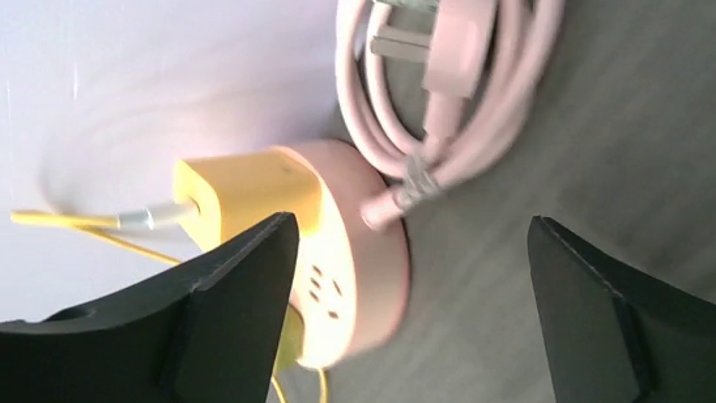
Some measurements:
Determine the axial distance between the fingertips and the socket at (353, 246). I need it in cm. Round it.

2 cm.

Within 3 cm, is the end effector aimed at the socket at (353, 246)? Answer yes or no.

No.

